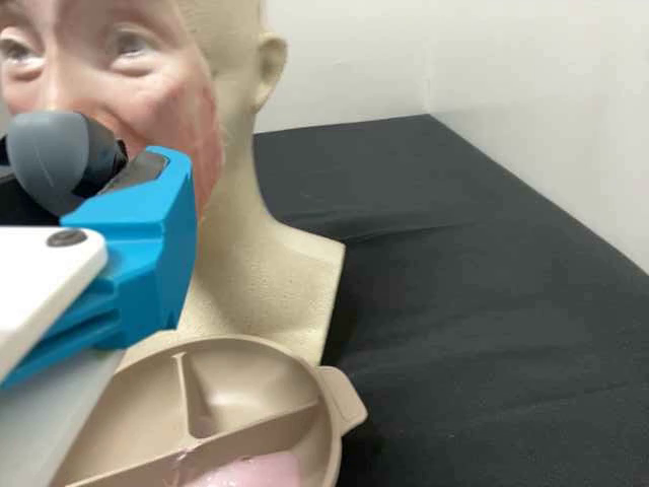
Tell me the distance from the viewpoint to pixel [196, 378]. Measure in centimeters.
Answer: about 32.8 cm
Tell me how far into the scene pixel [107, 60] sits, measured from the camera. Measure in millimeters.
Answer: about 218 mm
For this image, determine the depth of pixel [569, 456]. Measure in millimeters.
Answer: about 277 mm
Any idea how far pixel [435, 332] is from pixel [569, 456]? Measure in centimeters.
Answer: about 13.1 cm
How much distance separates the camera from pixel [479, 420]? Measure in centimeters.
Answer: about 30.4 cm
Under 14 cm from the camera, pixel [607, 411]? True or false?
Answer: false
